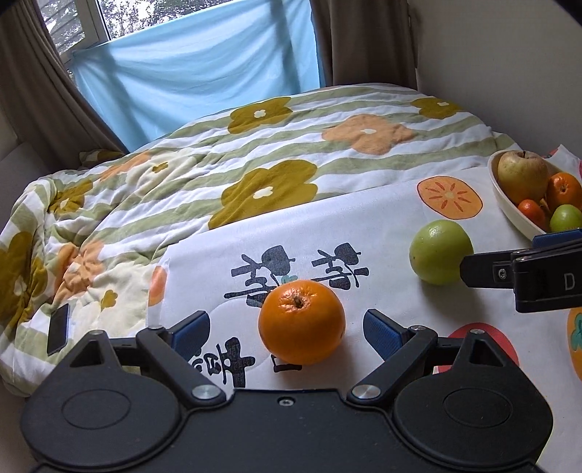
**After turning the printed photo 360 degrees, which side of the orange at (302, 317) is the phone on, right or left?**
Left

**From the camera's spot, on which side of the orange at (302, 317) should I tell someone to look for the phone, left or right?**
Left

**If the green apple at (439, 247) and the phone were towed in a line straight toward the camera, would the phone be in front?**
No

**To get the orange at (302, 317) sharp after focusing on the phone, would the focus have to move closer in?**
Yes

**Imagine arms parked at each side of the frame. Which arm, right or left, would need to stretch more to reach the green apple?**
Left

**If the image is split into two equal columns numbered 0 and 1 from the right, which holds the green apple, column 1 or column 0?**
Column 0

